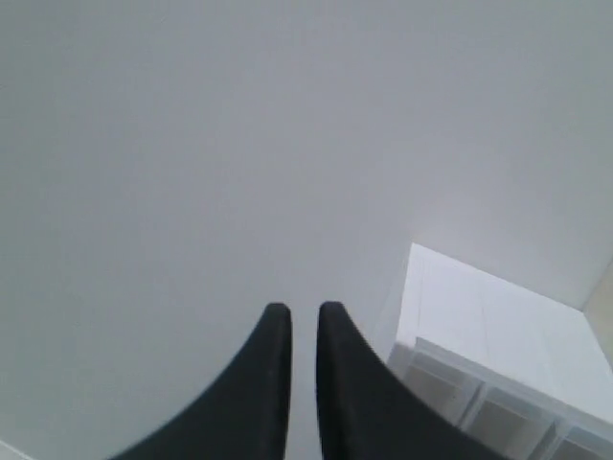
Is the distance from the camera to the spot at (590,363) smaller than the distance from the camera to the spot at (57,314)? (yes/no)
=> Yes.
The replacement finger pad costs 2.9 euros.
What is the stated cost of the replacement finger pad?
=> 2.9 euros
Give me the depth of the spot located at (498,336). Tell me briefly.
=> About 53.7cm from the camera.
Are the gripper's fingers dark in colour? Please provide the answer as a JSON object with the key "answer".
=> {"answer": "yes"}
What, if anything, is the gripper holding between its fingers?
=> The gripper does not appear to be holding anything.
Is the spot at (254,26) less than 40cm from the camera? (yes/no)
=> No.
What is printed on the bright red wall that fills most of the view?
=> The large surface filling most of the view is pale grey rather than red, and no print is visible on it.
